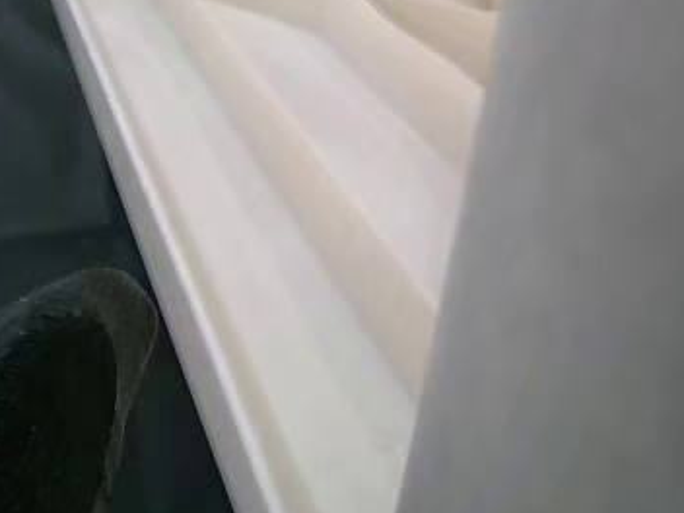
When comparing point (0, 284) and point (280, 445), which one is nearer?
point (280, 445)

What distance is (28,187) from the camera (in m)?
0.29

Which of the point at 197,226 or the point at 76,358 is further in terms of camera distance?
the point at 197,226

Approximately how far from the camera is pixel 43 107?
336 millimetres

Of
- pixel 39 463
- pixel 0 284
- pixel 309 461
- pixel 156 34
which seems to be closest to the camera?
pixel 39 463

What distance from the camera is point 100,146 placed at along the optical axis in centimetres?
31.3

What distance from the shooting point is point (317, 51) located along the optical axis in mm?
381

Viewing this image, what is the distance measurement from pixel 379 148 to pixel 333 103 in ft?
0.14

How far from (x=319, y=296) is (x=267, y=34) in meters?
0.21

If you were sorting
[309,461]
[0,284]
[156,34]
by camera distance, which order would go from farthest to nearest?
[156,34], [0,284], [309,461]

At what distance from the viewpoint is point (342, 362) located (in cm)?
21.0

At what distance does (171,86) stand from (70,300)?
26.2 cm

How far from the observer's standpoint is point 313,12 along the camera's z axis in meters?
0.40

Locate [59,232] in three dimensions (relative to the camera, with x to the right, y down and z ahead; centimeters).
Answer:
(-9.7, -0.8, 26.9)

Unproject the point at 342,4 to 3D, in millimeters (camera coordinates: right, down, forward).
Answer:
(0, -125, 385)

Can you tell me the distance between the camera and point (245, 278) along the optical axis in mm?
235

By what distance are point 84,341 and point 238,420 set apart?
105mm

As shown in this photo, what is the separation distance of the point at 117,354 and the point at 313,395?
11.2cm

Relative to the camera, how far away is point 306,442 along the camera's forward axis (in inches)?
7.34

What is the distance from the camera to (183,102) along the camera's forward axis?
1.058 feet

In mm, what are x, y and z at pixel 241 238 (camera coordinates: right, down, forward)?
(-32, -6, 251)

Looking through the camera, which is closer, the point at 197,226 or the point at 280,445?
the point at 280,445

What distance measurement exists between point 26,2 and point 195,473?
0.33m
